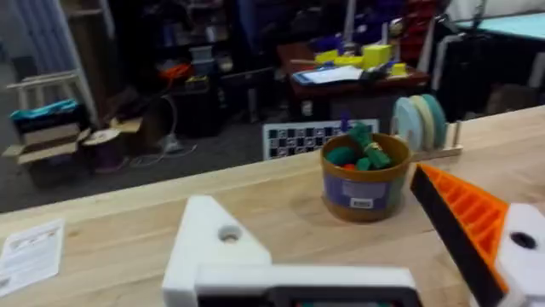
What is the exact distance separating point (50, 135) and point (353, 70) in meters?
2.761

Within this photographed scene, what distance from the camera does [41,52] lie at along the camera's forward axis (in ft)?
10.893

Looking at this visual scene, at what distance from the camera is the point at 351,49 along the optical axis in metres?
2.198

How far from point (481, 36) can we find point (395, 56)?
789 mm

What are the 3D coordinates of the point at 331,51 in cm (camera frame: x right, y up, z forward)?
(41.9, 71.3, 211.0)

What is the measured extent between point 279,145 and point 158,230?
1330 millimetres

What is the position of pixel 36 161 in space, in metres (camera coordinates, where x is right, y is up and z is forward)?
(-2.037, -0.043, 2.699)

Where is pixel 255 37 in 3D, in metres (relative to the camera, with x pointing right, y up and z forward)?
(-0.196, 1.555, 4.041)

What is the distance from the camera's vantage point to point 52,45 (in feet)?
10.792

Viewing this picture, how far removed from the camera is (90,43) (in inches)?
133.41

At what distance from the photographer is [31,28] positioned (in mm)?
3212

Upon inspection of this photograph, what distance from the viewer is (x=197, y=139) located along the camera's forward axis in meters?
3.312

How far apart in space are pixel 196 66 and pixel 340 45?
92.97 inches

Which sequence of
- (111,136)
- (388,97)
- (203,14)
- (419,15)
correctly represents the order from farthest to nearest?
(203,14) > (419,15) > (111,136) > (388,97)

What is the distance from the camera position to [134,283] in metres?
0.438

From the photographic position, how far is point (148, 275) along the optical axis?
17.74 inches

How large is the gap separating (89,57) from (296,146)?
111.23 inches

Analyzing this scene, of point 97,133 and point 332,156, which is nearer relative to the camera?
point 332,156

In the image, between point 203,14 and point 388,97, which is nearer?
point 388,97

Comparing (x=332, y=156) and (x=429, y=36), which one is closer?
(x=332, y=156)

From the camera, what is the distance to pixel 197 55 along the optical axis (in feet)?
13.296

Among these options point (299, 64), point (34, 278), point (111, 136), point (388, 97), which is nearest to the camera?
point (34, 278)

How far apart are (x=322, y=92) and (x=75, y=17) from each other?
302.3cm
